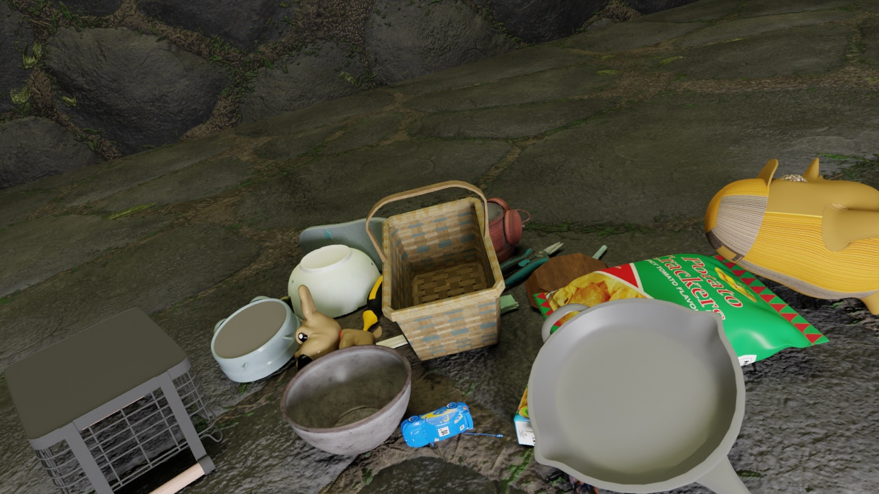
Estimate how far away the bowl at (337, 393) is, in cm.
69.4
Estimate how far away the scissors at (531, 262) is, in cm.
95.6
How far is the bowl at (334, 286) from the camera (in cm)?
100.3
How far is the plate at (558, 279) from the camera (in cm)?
86.4
